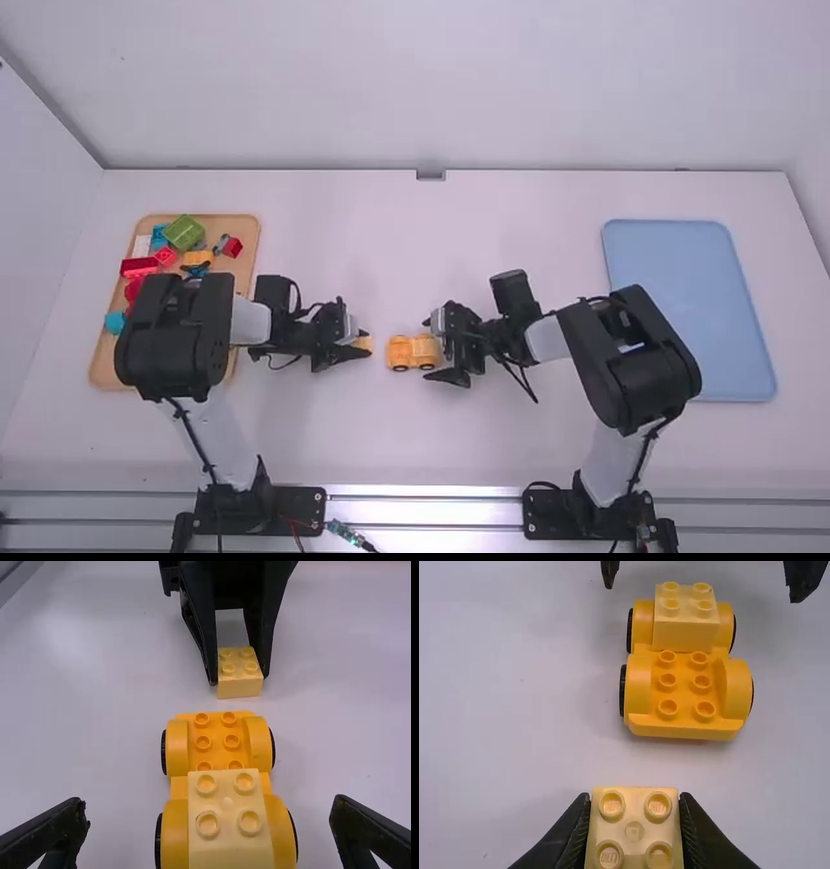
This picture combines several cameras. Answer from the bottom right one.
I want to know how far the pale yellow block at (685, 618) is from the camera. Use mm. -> 122 mm, roughly.
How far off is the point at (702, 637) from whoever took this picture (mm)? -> Depth: 126 mm.
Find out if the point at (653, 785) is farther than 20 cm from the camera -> No.
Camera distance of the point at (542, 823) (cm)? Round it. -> It's 11 cm away.
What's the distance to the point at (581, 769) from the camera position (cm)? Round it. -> Around 12 cm.
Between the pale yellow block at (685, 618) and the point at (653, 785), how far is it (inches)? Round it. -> Roughly 3 in in a straight line.
